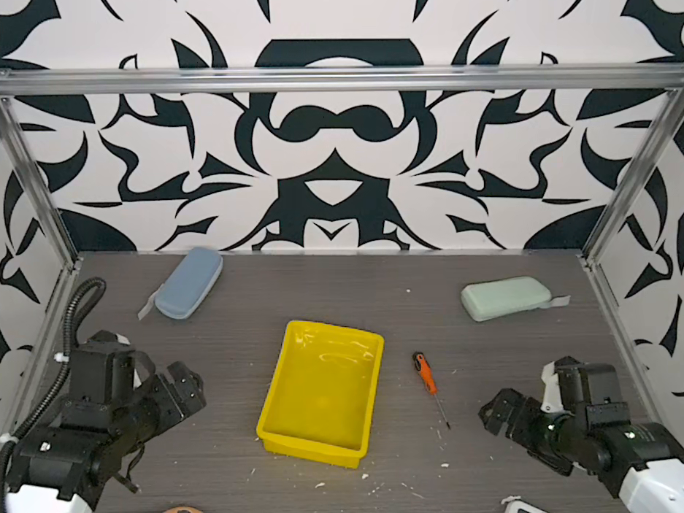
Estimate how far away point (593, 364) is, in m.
0.638
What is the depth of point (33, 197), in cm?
111.7
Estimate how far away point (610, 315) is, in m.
1.187
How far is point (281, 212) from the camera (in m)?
1.188
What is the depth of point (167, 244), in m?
1.273
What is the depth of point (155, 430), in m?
0.673
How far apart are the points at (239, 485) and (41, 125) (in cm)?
74.2
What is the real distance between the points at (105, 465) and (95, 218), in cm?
81.2
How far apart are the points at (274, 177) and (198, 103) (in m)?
0.213
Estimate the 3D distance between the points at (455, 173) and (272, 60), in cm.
43.5
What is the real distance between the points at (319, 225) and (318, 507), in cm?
61.0
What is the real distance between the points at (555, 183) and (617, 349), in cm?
36.1
